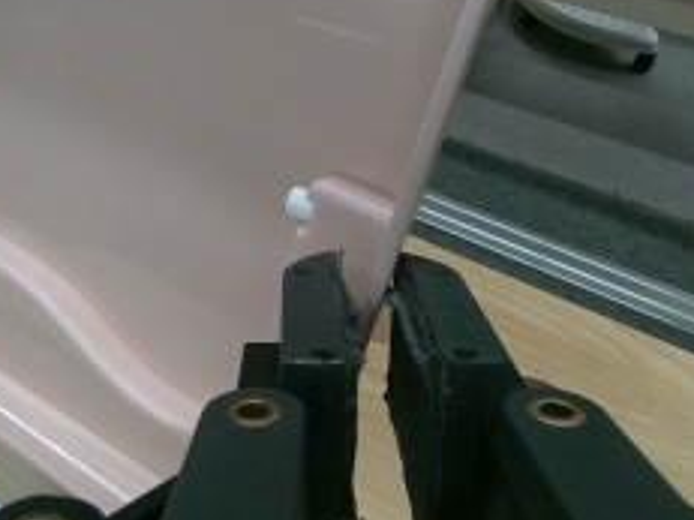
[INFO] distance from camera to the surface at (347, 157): 13.4 cm
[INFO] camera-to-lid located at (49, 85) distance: 17.2 cm
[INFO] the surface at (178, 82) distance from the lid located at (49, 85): 4.2 cm
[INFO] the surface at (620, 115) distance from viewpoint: 154.7 cm
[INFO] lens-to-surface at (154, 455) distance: 16.2 cm
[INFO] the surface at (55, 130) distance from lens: 17.5 cm
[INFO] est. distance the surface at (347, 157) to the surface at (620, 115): 157.8 cm
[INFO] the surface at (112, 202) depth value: 17.3 cm
